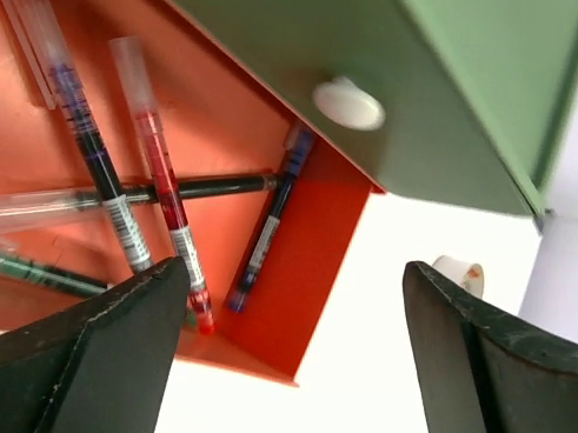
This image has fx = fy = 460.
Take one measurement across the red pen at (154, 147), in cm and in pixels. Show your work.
Actual span ≈ 14.4 cm
Endpoints: (123, 38), (208, 333)
Apparent span = √((208 − 123)² + (333 − 38)²) = 307 px
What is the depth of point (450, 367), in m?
0.100
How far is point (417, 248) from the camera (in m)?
0.558
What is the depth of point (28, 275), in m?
0.177
